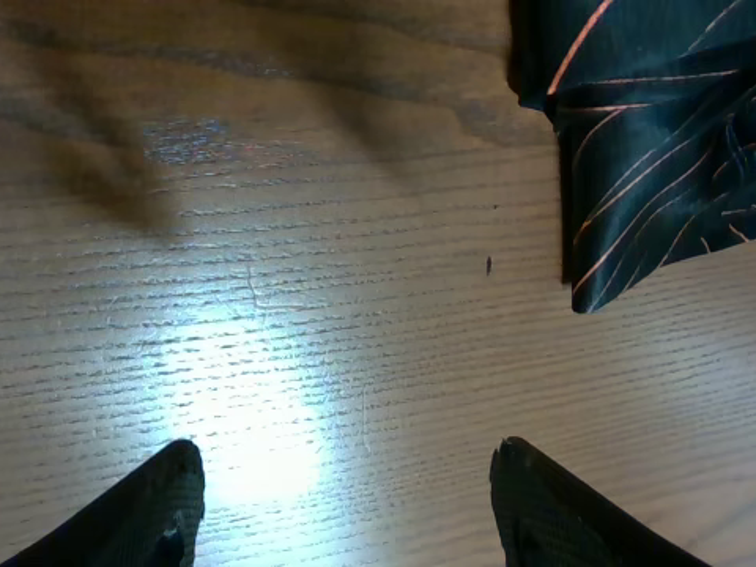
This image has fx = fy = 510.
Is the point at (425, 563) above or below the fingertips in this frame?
below
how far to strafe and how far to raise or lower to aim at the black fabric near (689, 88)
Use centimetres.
10.4 centimetres right, 5.8 centimetres up
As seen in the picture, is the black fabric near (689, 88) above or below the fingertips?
above
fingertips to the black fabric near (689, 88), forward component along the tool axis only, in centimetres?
9.5 centimetres
